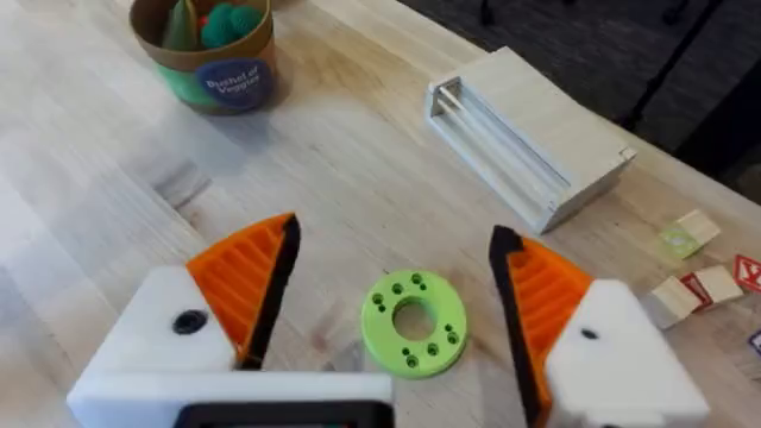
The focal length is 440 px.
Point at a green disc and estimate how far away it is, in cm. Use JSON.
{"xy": [416, 358], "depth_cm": 34.2}
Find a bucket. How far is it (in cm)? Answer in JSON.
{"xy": [220, 79], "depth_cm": 43.1}
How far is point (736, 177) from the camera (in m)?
1.479
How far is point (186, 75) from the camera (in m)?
0.421
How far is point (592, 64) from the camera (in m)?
1.847
